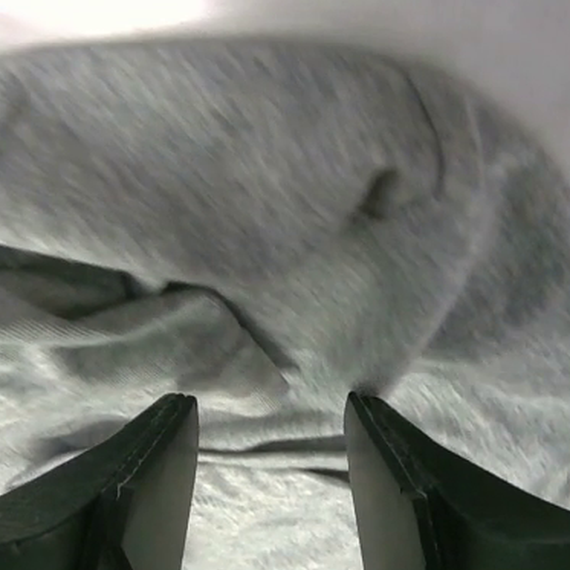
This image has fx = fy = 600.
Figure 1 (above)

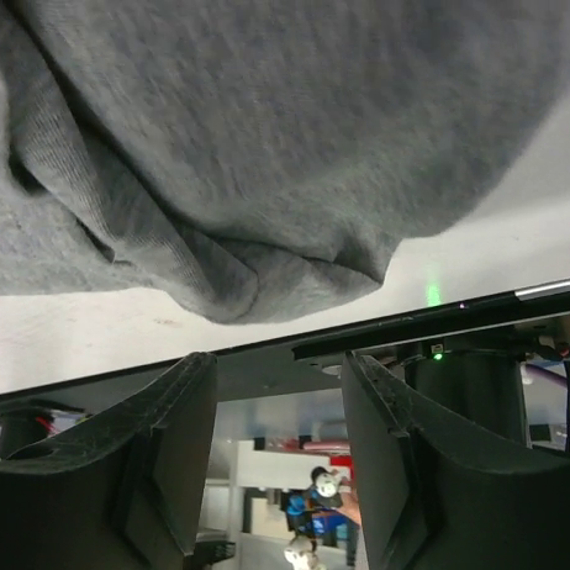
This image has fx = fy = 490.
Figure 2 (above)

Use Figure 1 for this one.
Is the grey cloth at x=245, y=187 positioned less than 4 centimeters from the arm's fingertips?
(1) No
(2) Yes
1
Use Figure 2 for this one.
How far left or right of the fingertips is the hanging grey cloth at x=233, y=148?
0.5 centimeters to the left.
